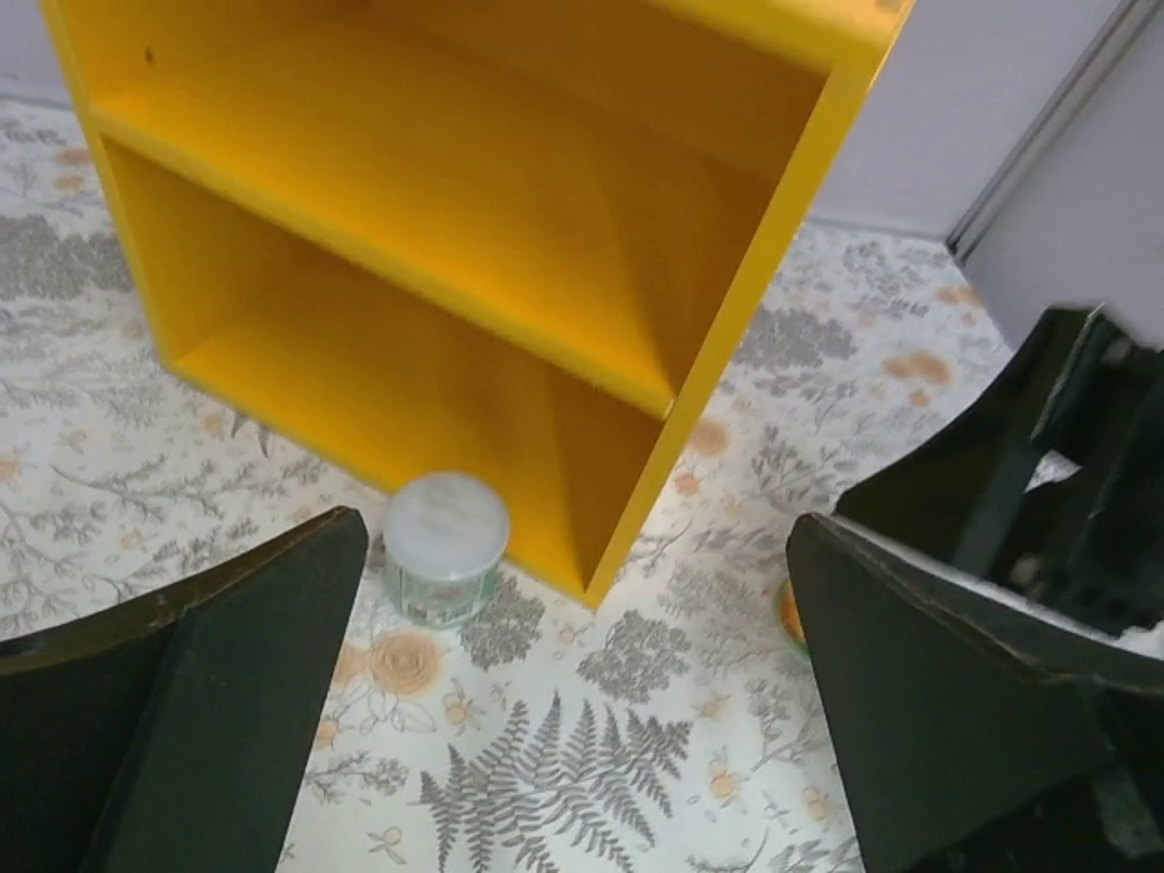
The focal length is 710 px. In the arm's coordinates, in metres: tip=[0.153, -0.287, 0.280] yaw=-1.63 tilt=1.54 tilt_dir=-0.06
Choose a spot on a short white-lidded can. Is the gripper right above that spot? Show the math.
Short white-lidded can: at (446, 522)
Going straight down, the gripper lands at: (458, 809)
Offset right in the picture ≈ -0.026 m
Offset up in the picture ≈ 0.128 m
Picture right, in the arm's axes = (cos(yaw), sin(yaw)) = (cos(-1.63), sin(-1.63)) = (-0.059, -0.998)
Picture up, in the arm's axes = (-sin(yaw), cos(yaw)) = (0.998, -0.059)
Move = offset right * picture right + offset up * picture up = -0.026 * (-0.059, -0.998) + 0.128 * (0.998, -0.059) = (0.129, 0.018) m
Goal = tip + move = (0.153, -0.287) + (0.129, 0.018) = (0.282, -0.269) m
Distance to move = sqrt(0.129^2 + 0.018^2) = 0.130 m
Lined up (within 0.02 m)? 0.130 >= 0.02, so no
